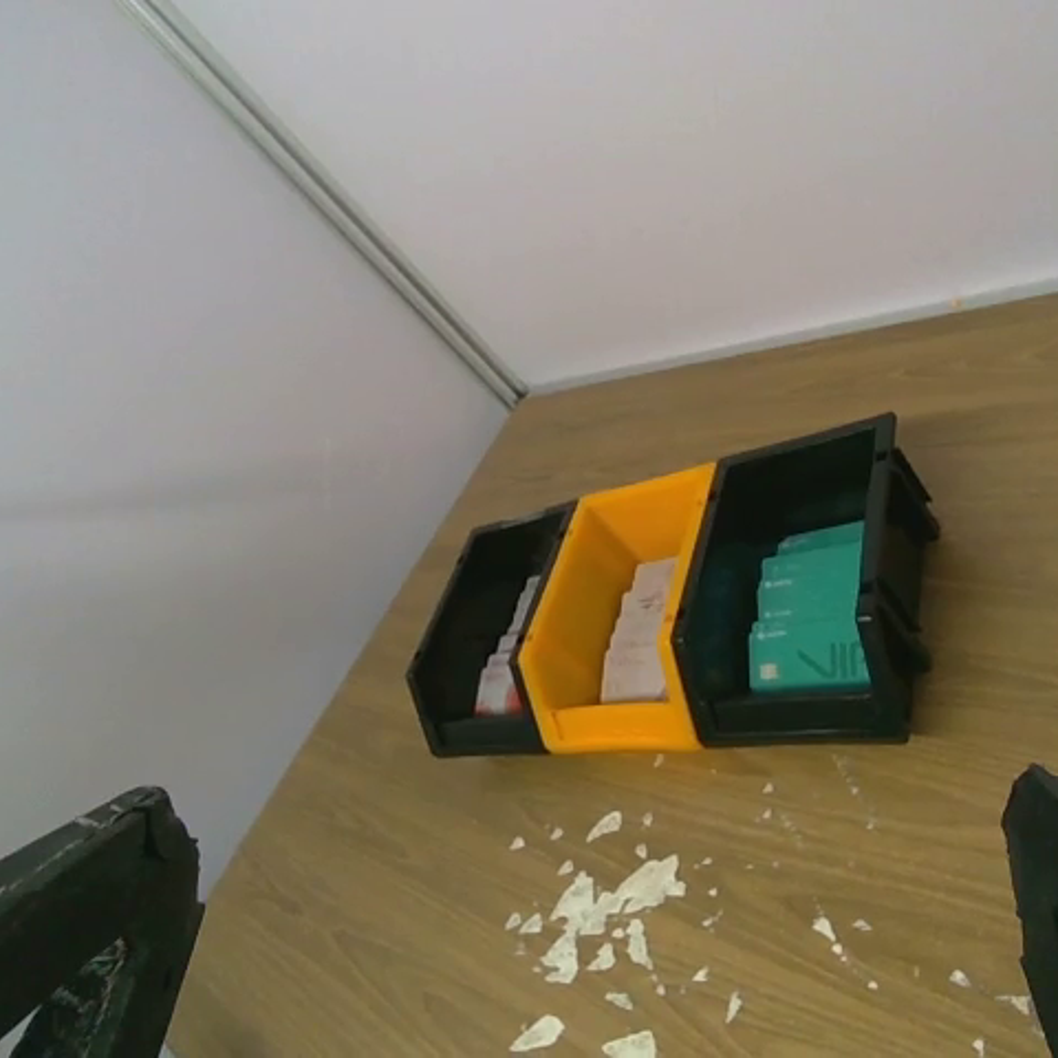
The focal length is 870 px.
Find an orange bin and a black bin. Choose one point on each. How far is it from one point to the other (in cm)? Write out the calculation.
Orange bin: at (627, 527), depth: about 62.8 cm
Black bin: at (843, 474), depth: about 53.0 cm
Difference across the image: about 13.3 cm
Depth difference = 62.8 - 53.0 = 9.8 cm
Straight-line distance = sqrt(difference across the image^2 + depth difference^2) = sqrt(13.3^2 + 9.8^2) = 16.5 cm
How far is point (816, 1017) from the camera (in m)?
0.389
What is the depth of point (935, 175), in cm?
57.8
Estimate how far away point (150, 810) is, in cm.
8.7
